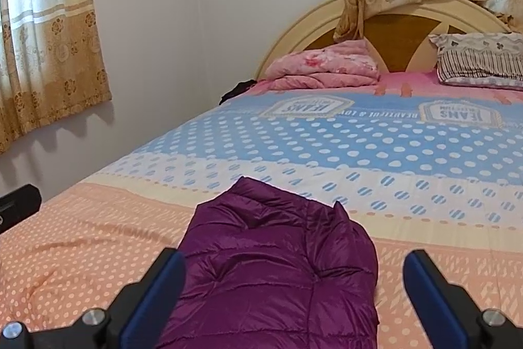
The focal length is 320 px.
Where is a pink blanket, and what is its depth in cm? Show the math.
Position in the image: (342, 65)
Edge pixels: (264, 73), (375, 61)
Apparent size = √((375 - 264)² + (73 - 61)²) = 112 px
Actual size ≈ 56.8 cm
Distance = focal length · actual size / apparent size = 320 · 56.8 / 112 = 162.3 cm
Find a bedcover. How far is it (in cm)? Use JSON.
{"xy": [517, 203], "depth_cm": 48.8}
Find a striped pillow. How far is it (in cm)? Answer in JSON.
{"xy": [480, 60], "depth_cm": 134.4}
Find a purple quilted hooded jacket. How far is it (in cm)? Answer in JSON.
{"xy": [270, 336], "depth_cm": 24.5}
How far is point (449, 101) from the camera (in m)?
1.131
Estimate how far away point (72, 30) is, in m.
1.261
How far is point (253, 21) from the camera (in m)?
2.060
